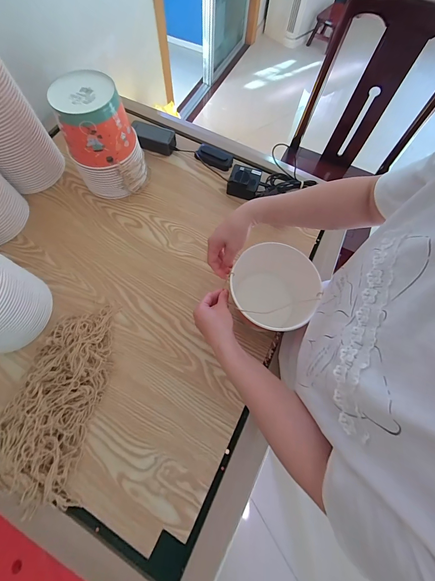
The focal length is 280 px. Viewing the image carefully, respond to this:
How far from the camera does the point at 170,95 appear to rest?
146.3 cm

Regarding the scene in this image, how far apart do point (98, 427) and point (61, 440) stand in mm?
59

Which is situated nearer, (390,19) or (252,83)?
(390,19)

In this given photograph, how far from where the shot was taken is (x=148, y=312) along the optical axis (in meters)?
0.631

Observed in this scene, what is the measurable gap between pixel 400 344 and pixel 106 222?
0.645 metres

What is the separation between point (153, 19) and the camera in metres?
1.091

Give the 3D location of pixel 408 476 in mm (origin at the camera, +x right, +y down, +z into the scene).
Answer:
(138, 128, 239)

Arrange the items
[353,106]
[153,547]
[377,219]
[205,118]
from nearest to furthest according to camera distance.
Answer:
[377,219]
[153,547]
[353,106]
[205,118]

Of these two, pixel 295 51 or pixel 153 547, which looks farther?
pixel 295 51

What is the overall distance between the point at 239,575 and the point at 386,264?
1.622 m

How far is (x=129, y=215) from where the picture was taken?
0.688 metres

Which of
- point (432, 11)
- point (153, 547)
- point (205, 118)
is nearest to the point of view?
point (153, 547)

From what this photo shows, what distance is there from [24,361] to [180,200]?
487 mm

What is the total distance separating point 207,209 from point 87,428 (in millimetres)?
522

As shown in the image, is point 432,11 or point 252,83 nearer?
point 432,11

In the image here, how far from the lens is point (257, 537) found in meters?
1.506

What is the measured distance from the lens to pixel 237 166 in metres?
0.689

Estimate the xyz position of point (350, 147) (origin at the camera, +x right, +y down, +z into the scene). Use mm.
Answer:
(561, -620, 1117)

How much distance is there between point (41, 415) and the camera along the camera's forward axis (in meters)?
0.514

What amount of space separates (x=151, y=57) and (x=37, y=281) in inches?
55.36

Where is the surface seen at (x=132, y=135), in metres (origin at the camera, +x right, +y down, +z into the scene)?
(-0.195, -0.356, 0.580)

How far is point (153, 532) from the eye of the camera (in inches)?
21.25

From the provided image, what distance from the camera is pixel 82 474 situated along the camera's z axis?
1.801 ft
